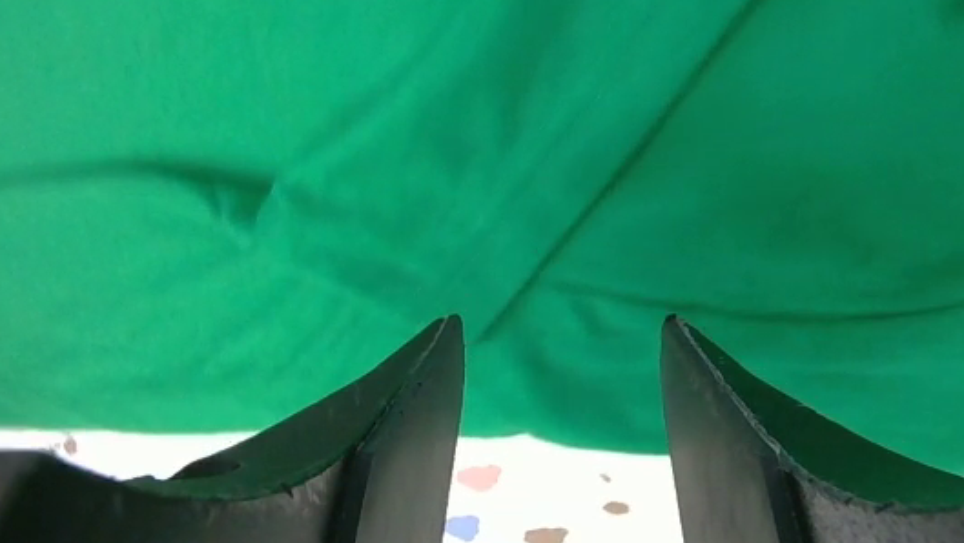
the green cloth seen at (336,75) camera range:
19.5 centimeters
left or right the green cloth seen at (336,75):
Left
